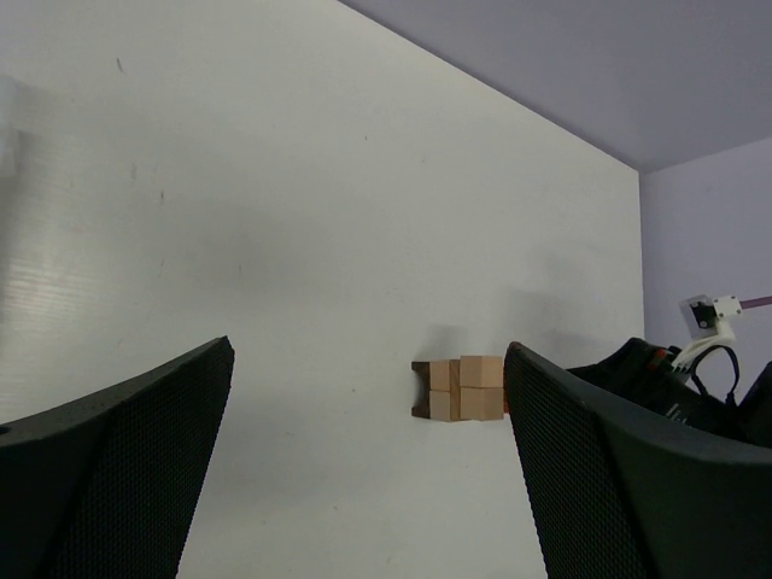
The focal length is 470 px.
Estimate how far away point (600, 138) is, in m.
0.780
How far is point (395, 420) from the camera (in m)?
0.500
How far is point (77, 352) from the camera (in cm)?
34.2
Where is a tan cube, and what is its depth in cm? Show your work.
Location: (480, 370)
Edge pixels: (481, 356), (481, 387)
Apparent size = 387 - 356 = 31 px
True size ≈ 2.9 cm
Distance from the camera = focal length * true size / apparent size = 470 * 2.9 / 31 = 44.0 cm
